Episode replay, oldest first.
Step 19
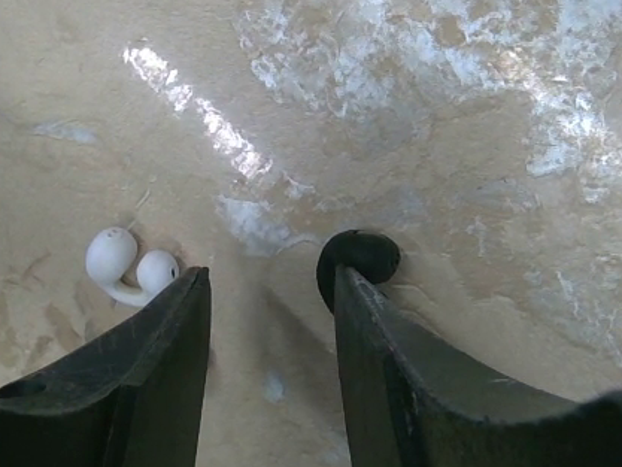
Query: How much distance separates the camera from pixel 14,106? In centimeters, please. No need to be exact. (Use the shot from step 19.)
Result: 18 centimeters
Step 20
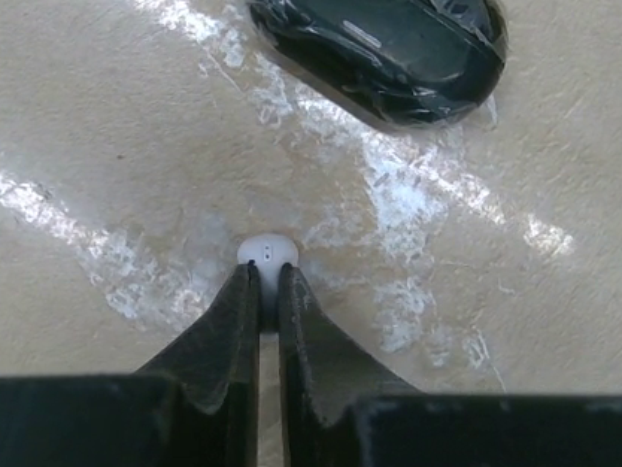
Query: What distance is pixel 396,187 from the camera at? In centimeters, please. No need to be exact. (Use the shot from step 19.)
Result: 16 centimeters
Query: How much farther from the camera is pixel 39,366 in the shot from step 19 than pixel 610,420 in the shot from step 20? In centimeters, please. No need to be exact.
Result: 16 centimeters
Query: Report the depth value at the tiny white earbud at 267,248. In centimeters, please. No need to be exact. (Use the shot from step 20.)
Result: 16 centimeters
